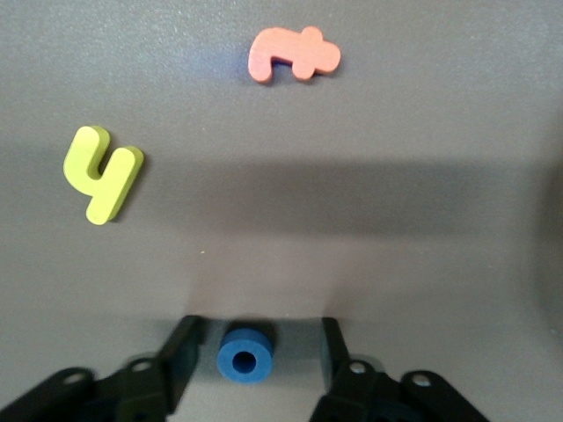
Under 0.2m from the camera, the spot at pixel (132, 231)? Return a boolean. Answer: True
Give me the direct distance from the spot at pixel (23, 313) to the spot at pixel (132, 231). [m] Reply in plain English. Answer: roughly 0.068m
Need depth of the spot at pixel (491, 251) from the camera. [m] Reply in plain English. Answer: The depth is 0.141m.
